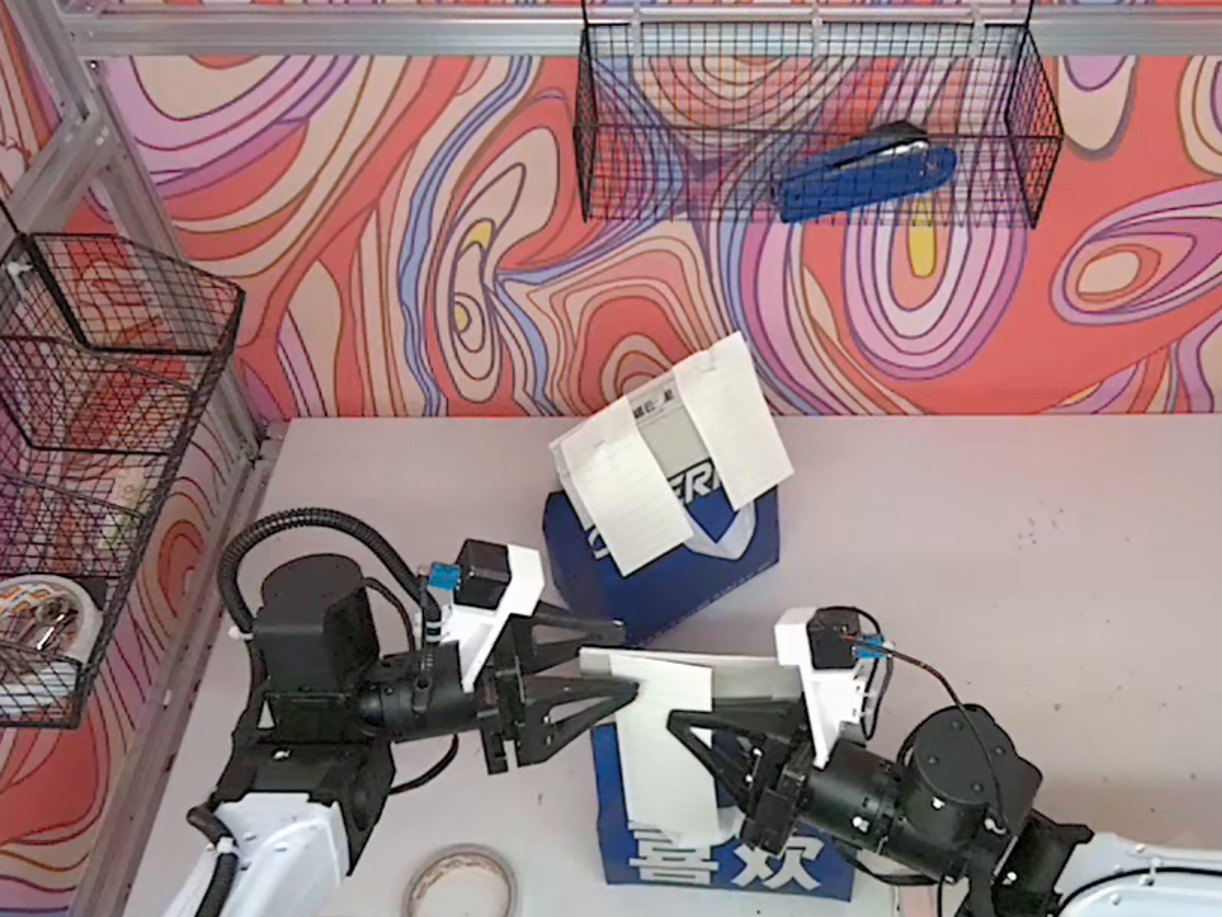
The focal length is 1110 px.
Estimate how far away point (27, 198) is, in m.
0.87
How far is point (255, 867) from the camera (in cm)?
53.5
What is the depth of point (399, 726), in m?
0.67
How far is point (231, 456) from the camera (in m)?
1.25
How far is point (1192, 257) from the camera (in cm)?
110.8
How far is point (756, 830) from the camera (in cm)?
66.7
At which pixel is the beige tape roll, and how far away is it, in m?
(462, 904), 0.890 m
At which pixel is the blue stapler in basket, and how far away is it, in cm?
(898, 159), 90.3 cm
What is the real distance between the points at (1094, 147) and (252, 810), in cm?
89.1
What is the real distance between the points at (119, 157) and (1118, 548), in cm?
100.2
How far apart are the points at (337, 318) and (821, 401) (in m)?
0.53
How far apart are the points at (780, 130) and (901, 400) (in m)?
0.36
